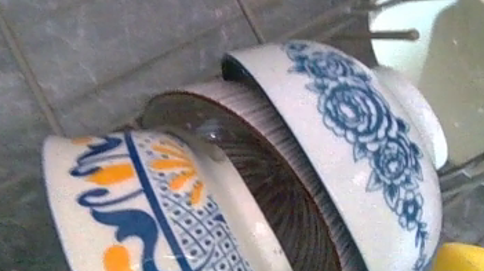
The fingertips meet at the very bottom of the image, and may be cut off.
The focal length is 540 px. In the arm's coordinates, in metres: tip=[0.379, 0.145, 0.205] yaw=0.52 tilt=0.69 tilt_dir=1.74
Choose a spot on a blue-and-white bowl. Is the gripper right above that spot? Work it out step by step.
Blue-and-white bowl: pixel (182, 270)
Going straight down, the gripper lands at: (156, 234)
Error right in the image ≈ 0.007 m
Error up in the image ≈ -0.010 m
Image right, in the arm's axes = (cos(yaw), sin(yaw)) = (cos(0.52), sin(0.52)) = (0.868, 0.497)
Image up, in the arm's axes = (-sin(yaw), cos(yaw)) = (-0.497, 0.868)
Move = error right · image right + error up · image up = 0.007 · (0.868, 0.497) + (-0.010) · (-0.497, 0.868) = (0.011, -0.005) m
Goal = tip + move = (0.379, 0.145) + (0.011, -0.005) = (0.390, 0.140) m
Distance to move = √(0.011² + (-0.005)²) = 0.012 m
Lined up (within 0.02 m)? 0.012 < 0.02, so yes
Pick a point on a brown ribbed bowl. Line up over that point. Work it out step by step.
Brown ribbed bowl: pixel (228, 113)
Going straight down, the gripper lands at: (156, 234)
Error right in the image ≈ 0.029 m
Error up in the image ≈ 0.036 m
Image right, in the arm's axes = (cos(yaw), sin(yaw)) = (cos(0.52), sin(0.52)) = (0.868, 0.497)
Image up, in the arm's axes = (-sin(yaw), cos(yaw)) = (-0.497, 0.868)
Move = error right · image right + error up · image up = 0.029 · (0.868, 0.497) + 0.036 · (-0.497, 0.868) = (0.007, 0.046) m
Goal = tip + move = (0.379, 0.145) + (0.007, 0.046) = (0.386, 0.191) m
Distance to move = √(0.007² + 0.046²) = 0.047 m
Lined up before moving (within 0.02 m)? 0.047 ≥ 0.02, so no
